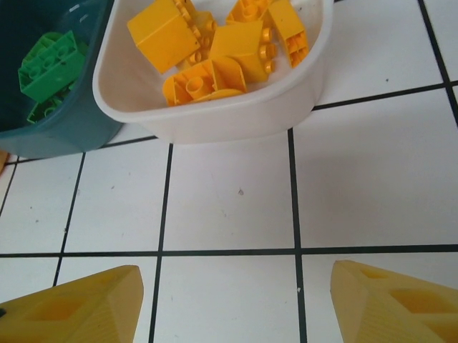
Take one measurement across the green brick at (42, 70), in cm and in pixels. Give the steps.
Actual span ≈ 6.7 cm
Edge pixels: (20, 86), (82, 43)
Apparent span = sqrt((82 - 20)^2 + (86 - 43)^2) = 75 px
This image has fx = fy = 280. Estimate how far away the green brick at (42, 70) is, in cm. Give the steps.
Depth = focal length * actual span / apparent span = 280 * 6.7 / 75 = 25.0 cm
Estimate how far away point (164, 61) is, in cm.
21.3
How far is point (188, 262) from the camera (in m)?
0.197
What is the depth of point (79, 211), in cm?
25.1
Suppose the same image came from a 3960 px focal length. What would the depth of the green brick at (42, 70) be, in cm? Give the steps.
Depth = focal length * actual span / apparent span = 3960 * 6.7 / 75 = 353.8 cm
